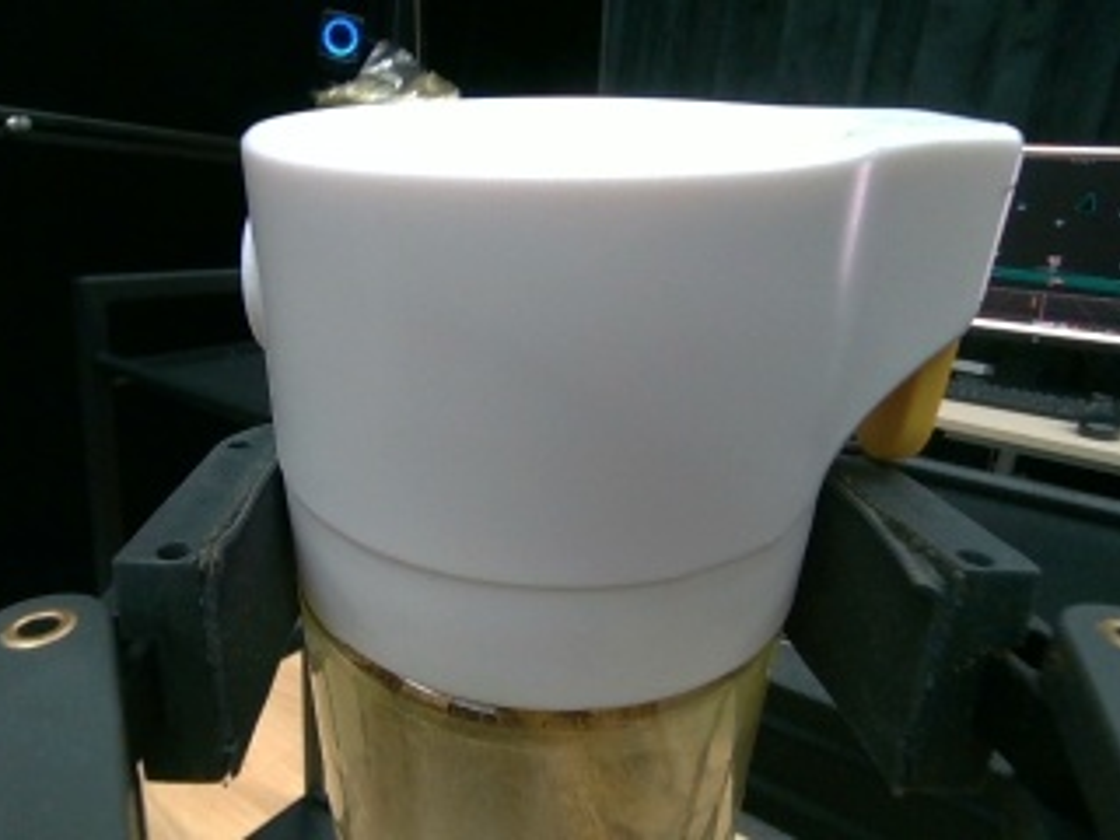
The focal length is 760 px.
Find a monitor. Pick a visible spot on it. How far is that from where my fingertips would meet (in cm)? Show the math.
Where the fingertips would meet: pixel (528, 464), depth: about 11.2 cm
Monitor: pixel (1100, 281), depth: about 164.4 cm
Ahead = object depth - fingertip depth = 164.4 - 11.2 = 153.2 cm
Right of the fingertips: about 136.8 cm
Down from the fingertips: about -30.7 cm
Total distance = sqrt(ahead^2 + right^2 + down^2) = sqrt(153.2^2 + 136.8^2 + (-30.7)^2) = 207.7 cm
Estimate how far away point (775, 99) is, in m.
2.271
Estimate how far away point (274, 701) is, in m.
0.487
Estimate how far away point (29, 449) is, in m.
0.978
